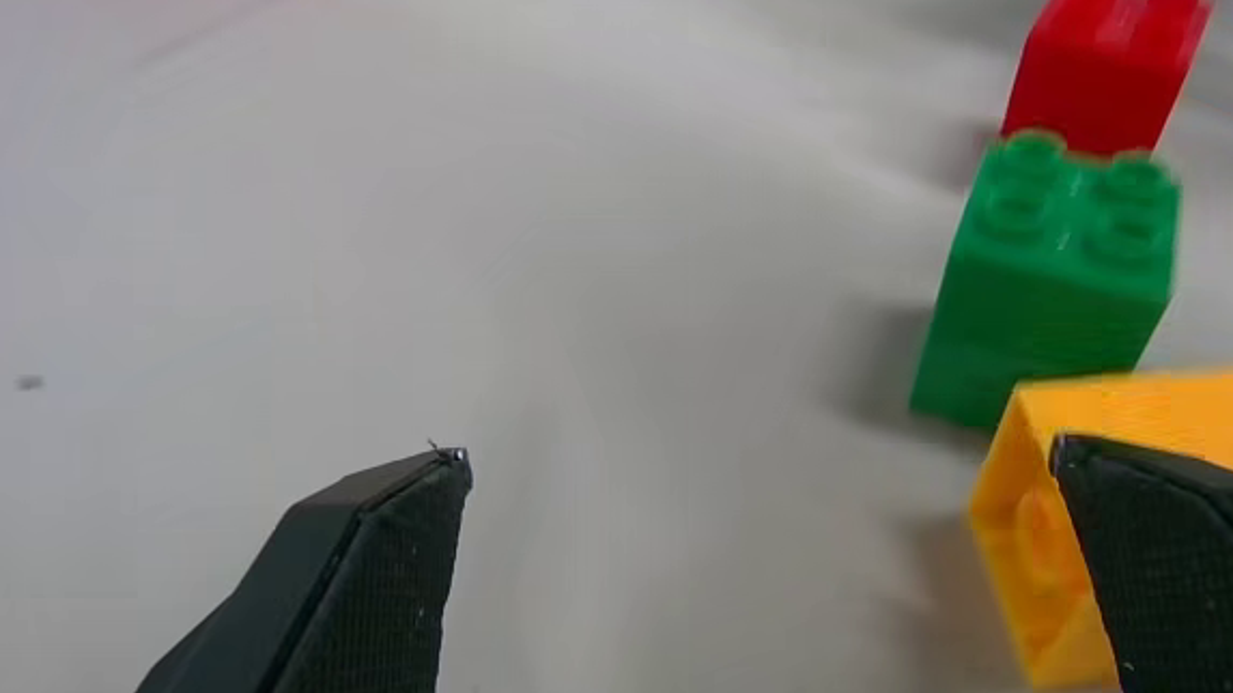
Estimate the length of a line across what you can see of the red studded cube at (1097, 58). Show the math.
Actual span ≈ 3.2 cm
Opposite edges: (1027, 39), (1185, 83)
Span in pixels = √((1185 - 1027)² + (83 - 39)²) = 164 px
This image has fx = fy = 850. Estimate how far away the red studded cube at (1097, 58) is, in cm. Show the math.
Depth = focal length × actual span / span in pixels = 850 × 3.2 / 164 = 16.6 cm
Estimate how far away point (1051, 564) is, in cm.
11.3
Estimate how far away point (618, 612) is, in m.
0.124
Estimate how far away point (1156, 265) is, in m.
0.125
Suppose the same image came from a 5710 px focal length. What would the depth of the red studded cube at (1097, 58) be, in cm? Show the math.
Depth = focal length × actual span / span in pixels = 5710 × 3.2 / 164 = 111.4 cm
